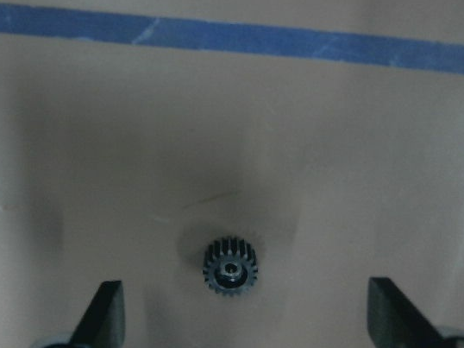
1. Determine how far the end effector tips are from the small black bearing gear located at [229, 271]. (in inches)
0.3 inches from the fingertips.
